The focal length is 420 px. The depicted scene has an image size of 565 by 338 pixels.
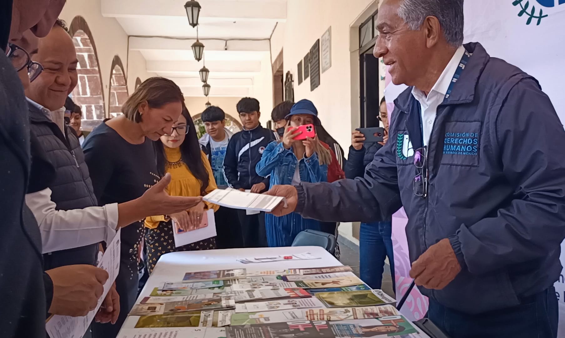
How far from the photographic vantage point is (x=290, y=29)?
8375mm

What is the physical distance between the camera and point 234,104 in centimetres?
1923

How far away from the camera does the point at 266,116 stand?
42.3ft

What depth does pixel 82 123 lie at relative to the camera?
24.9 feet

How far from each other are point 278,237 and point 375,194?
1362 mm

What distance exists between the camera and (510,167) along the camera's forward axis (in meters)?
1.07

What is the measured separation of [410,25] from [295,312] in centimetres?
93

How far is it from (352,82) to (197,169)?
265 centimetres

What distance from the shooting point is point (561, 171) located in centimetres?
99

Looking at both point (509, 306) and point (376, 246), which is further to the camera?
point (376, 246)

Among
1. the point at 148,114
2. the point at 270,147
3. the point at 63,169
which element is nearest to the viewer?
the point at 63,169

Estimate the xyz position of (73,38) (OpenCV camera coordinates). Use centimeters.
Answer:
(-309, -194, 625)

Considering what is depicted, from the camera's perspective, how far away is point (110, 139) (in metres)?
1.76

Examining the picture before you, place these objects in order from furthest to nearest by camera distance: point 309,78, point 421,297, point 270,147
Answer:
point 309,78 > point 270,147 > point 421,297

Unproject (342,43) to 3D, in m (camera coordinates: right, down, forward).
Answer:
(0.71, -1.47, 4.97)

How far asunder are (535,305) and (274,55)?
33.4 feet

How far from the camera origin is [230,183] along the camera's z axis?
4.19 meters

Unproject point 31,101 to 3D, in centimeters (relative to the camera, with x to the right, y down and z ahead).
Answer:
(-75, -20, 126)

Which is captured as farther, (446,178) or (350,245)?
(350,245)

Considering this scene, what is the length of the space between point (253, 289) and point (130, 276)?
673 millimetres

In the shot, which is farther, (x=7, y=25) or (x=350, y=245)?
(x=350, y=245)

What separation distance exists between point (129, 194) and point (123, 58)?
9.14 m

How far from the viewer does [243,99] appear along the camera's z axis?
15.1 ft
